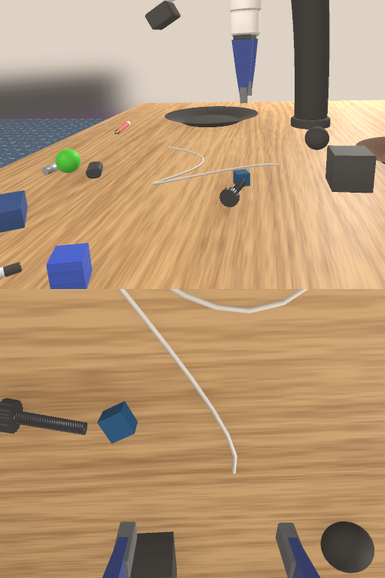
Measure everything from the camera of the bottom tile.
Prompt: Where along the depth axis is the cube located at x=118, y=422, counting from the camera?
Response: 9 inches

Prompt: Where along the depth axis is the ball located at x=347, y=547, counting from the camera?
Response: 11 inches

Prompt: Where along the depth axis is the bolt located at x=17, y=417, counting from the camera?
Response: 9 inches

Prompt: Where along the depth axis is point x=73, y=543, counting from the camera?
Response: 12 inches

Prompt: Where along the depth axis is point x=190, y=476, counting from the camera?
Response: 11 inches

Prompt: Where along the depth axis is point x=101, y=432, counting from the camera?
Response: 10 inches

